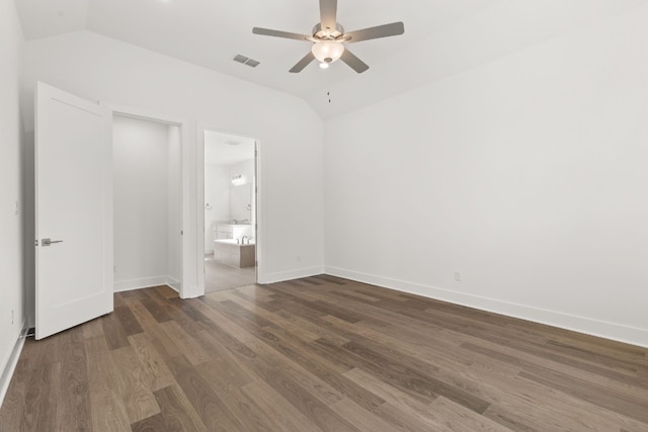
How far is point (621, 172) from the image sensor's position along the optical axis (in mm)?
2781

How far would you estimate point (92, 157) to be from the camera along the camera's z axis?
335 cm

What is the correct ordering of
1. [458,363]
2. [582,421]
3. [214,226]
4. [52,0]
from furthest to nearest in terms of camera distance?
[214,226] → [52,0] → [458,363] → [582,421]

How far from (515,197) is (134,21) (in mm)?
4753

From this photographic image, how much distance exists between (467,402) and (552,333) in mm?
1721

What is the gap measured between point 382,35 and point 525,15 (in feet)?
5.19

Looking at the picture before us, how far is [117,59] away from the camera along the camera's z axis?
3691 millimetres

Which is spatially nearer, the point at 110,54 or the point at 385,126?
the point at 110,54

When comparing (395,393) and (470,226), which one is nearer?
(395,393)

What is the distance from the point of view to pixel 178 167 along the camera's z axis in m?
4.49

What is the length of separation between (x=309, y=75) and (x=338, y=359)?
4.05 m

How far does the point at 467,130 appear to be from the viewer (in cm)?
383

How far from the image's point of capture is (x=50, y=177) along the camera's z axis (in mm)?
2936

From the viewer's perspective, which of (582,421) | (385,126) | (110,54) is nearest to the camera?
(582,421)

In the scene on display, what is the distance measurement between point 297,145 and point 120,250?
3.36 metres

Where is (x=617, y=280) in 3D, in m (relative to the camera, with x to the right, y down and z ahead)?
(2.76, 0.61, 2.80)

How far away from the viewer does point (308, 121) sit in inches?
223

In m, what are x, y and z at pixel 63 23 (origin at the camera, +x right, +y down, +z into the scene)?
(-2.78, -2.05, 3.16)

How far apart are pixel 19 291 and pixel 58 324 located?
1.48ft

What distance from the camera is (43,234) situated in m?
2.85

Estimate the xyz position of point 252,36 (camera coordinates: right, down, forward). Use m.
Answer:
(-0.86, -2.17, 3.60)

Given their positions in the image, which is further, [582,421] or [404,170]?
[404,170]

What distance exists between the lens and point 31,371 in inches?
88.0
